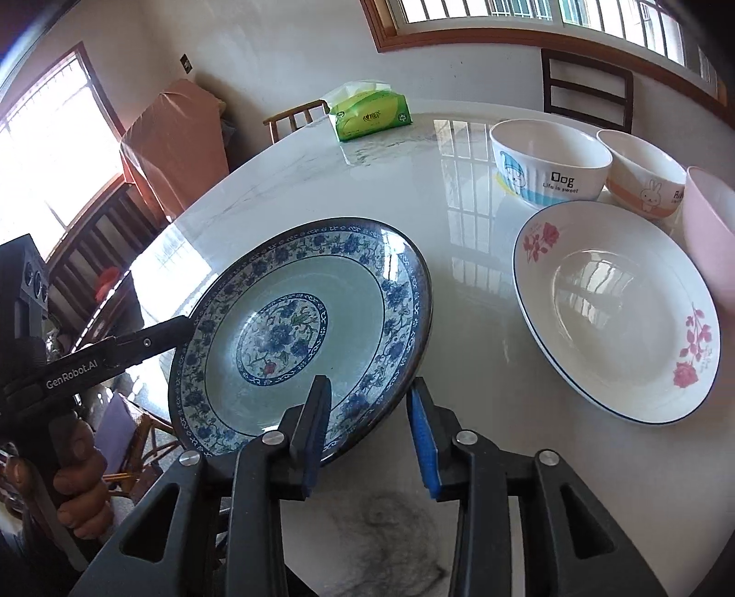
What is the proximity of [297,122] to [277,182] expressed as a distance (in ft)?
4.044

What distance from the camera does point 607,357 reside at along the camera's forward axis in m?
0.122

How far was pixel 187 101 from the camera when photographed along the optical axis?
4.443ft

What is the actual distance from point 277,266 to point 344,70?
4.498ft

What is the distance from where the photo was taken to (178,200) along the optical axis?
1.632 meters

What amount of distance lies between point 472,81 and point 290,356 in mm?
1175

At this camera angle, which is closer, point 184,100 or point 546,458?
point 546,458

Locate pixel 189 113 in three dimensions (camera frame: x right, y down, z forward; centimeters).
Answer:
(-129.9, -145.9, 138.5)

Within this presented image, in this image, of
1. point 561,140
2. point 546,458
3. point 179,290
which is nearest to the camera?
point 546,458

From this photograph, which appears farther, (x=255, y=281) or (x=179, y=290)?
(x=179, y=290)

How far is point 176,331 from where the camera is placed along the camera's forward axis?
0.592 feet

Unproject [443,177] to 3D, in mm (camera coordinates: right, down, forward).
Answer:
(83, -146, 274)

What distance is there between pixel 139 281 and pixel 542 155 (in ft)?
1.941

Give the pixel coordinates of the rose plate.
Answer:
[616,312]

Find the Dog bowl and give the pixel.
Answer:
(549, 161)

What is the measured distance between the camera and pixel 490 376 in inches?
5.61

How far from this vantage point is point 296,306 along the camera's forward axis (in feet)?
0.642

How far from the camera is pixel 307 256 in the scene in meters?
0.219

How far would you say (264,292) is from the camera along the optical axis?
8.49 inches
